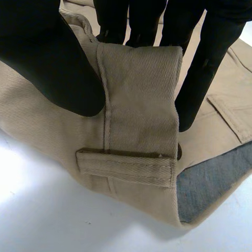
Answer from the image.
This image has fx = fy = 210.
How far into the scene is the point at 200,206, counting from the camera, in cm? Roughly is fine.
15 centimeters
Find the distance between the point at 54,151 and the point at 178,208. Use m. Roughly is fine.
0.09 meters
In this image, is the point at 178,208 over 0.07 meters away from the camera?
yes
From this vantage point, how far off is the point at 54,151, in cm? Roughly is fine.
12 centimeters
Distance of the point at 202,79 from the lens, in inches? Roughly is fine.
5 inches
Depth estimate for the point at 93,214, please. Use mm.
124 millimeters
